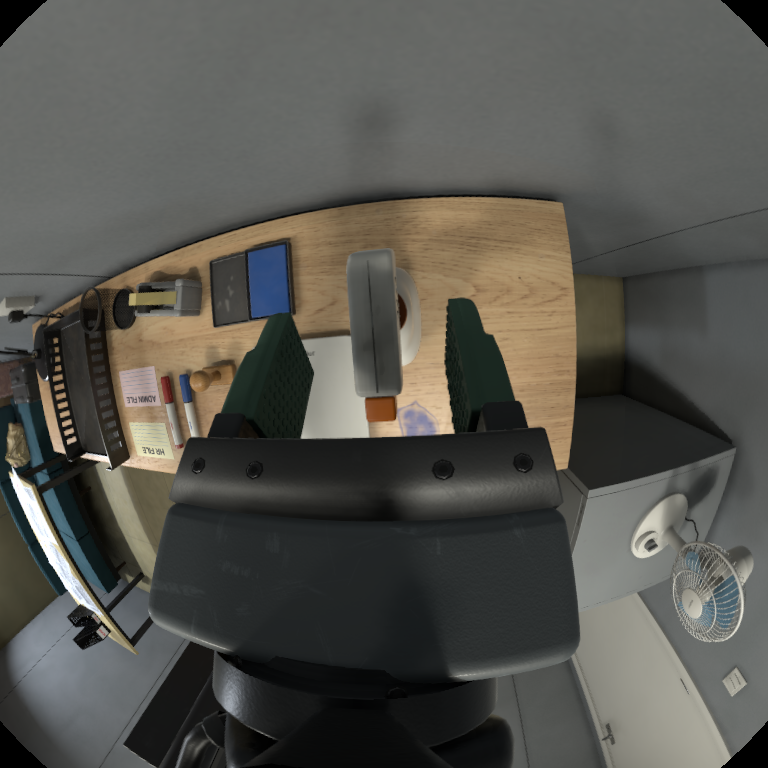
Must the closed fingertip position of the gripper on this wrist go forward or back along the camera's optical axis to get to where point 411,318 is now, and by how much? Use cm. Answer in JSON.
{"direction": "forward", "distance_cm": 11.7}

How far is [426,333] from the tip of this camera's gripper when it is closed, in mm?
291

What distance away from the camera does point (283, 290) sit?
1.318 ft

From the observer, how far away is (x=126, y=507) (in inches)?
63.73

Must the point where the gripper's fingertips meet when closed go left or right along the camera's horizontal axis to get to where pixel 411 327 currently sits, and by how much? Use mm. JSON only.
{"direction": "right", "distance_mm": 28}

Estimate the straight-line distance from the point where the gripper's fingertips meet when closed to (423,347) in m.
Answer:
0.29

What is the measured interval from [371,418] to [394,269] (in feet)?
0.27

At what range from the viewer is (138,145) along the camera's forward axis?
0.481 feet

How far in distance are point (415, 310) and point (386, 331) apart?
14.5cm

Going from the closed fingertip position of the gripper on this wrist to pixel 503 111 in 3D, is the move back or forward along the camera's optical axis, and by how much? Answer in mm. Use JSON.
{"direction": "forward", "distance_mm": 50}

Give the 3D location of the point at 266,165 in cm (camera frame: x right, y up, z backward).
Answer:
(-12.6, 23.4, -25.6)

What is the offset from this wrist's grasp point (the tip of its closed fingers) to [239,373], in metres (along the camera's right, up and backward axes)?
(-0.045, -0.016, 0.032)

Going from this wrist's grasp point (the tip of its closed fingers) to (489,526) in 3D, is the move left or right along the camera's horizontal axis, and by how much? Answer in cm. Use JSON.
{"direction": "right", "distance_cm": 2.5}

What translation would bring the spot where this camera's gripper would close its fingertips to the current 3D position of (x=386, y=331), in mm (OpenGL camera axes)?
(6, 6, -19)

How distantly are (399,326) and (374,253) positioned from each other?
4.3 cm

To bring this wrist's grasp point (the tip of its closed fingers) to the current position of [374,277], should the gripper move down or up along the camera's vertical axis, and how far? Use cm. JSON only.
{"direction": "up", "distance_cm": 3.3}

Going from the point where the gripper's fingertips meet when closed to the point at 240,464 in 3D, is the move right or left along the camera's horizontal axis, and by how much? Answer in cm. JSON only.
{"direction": "left", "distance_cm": 3.0}

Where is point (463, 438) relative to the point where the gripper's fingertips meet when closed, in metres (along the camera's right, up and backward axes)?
(0.022, -0.031, 0.064)

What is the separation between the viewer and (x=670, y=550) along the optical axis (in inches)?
21.30

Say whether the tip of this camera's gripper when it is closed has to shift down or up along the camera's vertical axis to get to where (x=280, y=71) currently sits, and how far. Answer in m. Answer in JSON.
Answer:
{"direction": "up", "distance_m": 0.194}
